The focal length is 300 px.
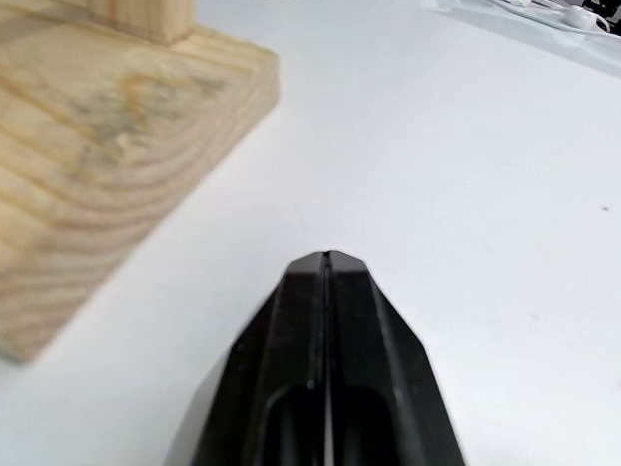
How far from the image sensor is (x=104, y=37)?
14.3 centimetres

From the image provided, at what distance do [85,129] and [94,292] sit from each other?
51 mm

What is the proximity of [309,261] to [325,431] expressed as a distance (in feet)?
0.139

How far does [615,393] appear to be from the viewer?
0.286 ft

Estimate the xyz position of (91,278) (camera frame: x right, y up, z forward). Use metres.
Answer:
(-0.064, -0.013, 0.088)

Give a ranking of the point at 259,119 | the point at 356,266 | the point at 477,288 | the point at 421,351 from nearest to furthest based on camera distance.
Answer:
the point at 421,351 < the point at 356,266 < the point at 477,288 < the point at 259,119

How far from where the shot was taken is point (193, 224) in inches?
4.09

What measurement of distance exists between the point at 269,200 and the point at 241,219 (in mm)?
14

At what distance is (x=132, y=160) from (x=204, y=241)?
32 millimetres

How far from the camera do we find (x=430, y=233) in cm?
12.0

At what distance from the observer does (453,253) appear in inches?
4.54

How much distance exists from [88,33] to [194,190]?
0.325 feet

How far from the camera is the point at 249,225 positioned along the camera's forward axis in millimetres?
108

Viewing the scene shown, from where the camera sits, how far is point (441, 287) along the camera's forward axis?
104 millimetres

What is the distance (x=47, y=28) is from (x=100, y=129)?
0.092 m

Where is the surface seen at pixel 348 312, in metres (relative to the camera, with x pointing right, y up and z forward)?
(0.008, -0.017, 0.065)

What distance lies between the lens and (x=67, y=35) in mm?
140

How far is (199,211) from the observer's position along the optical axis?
0.353 ft

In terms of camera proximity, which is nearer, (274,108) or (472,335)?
(472,335)

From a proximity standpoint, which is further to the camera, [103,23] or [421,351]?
[103,23]

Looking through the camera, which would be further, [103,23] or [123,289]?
[103,23]

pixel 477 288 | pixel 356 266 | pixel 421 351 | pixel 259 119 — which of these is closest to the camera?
pixel 421 351

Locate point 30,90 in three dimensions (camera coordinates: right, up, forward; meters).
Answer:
(-0.097, 0.049, 0.107)
